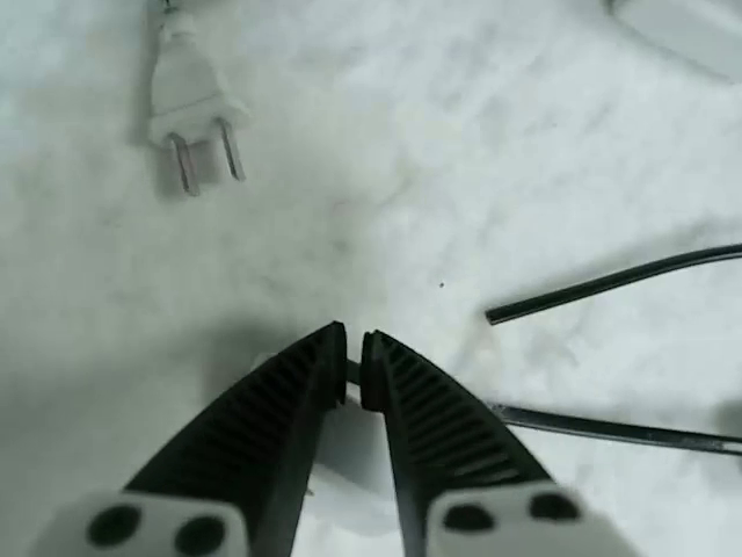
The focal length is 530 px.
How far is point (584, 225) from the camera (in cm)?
14.8
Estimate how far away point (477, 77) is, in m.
0.14
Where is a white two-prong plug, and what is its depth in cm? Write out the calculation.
Pixel: (194, 107)
Edges: (152, 96), (235, 99)
Span in pixels = sqrt((235 - 152)**2 + (99 - 96)**2) = 83 px
Real span ~ 2.0 cm
Distance from the camera = focal length * real span / span in pixels = 530 * 2.0 / 83 = 12.8 cm
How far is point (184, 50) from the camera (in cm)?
12.9
